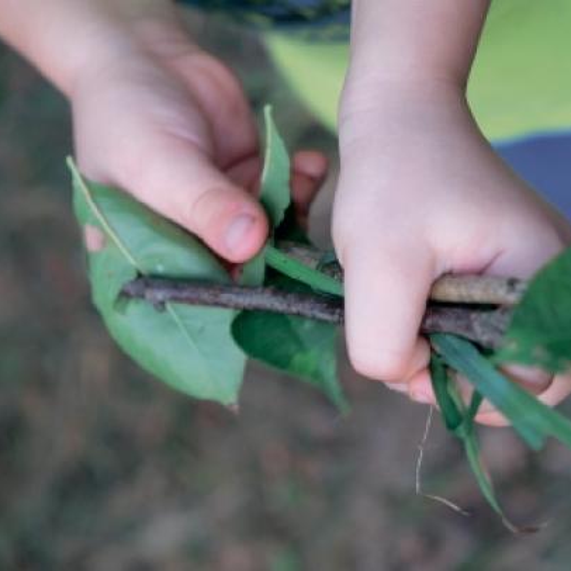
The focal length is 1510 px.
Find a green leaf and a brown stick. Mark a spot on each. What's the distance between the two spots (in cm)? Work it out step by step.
Green leaf: pixel (561, 429), depth ≈ 43.7 cm
Brown stick: pixel (311, 305), depth ≈ 50.4 cm
Difference in the image plane ≈ 8.5 cm
Depth difference = 50.4 - 43.7 = 6.7 cm
Straight-line distance = √(difference in the image plane² + depth difference²) = √(8.5² + 6.7²) = 10.8 cm
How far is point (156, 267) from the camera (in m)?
0.55
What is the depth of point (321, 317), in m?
0.50
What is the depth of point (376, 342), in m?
0.47
